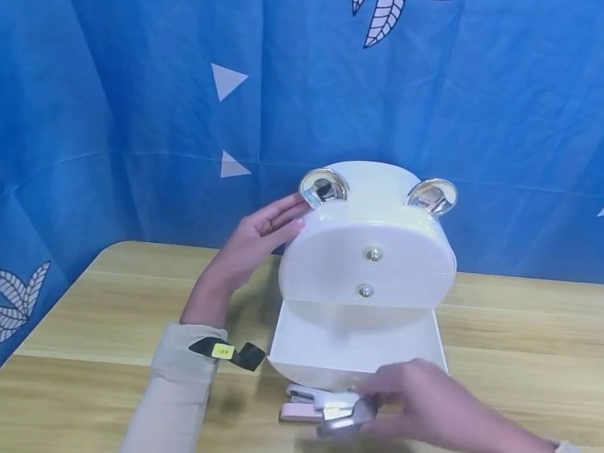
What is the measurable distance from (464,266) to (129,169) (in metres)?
0.633

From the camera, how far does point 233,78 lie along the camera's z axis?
1.678 ft

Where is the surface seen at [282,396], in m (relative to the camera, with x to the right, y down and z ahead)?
(-0.024, 0.245, 0.499)

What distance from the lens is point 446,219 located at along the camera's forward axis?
647 mm

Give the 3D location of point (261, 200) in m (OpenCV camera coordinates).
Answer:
(-0.069, -0.051, 0.658)

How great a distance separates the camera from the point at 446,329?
2.154 ft

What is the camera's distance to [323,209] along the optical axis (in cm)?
48.0

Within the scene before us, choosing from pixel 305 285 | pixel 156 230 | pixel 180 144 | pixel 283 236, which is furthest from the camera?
pixel 156 230

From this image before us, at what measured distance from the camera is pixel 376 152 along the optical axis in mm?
560

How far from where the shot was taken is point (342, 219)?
469 mm

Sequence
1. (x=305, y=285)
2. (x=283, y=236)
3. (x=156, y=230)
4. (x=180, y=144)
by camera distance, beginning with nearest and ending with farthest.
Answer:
1. (x=283, y=236)
2. (x=305, y=285)
3. (x=180, y=144)
4. (x=156, y=230)

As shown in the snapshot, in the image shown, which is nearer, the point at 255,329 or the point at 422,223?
the point at 422,223

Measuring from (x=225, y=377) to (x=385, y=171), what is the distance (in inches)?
15.35

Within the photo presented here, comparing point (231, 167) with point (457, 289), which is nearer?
point (231, 167)

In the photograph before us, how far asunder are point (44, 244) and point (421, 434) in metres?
0.584

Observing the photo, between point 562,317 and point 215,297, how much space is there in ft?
1.894

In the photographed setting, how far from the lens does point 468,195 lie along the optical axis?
597 millimetres

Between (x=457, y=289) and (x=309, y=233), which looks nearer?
(x=309, y=233)

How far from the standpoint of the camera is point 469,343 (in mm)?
609

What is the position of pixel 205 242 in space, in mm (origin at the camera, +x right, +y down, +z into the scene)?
(-184, 34, 742)

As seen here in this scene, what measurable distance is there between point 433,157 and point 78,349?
1.931 feet

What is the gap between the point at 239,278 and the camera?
44.5 cm

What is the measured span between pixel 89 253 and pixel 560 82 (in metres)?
0.787
